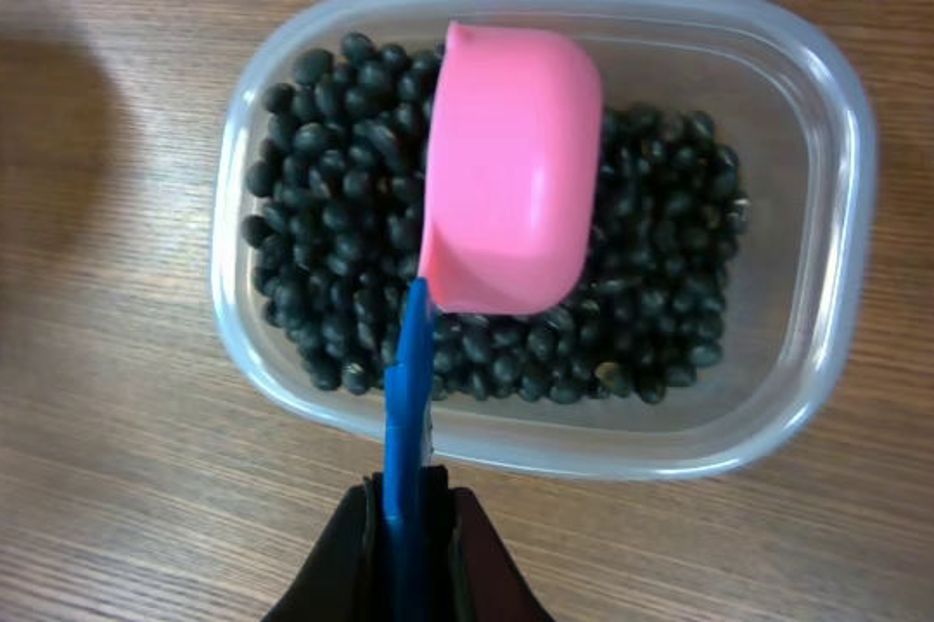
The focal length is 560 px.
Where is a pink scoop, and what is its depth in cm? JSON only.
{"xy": [514, 139], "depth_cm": 11.9}
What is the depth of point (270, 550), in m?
0.236
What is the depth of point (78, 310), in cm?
25.4
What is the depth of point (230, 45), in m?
0.234
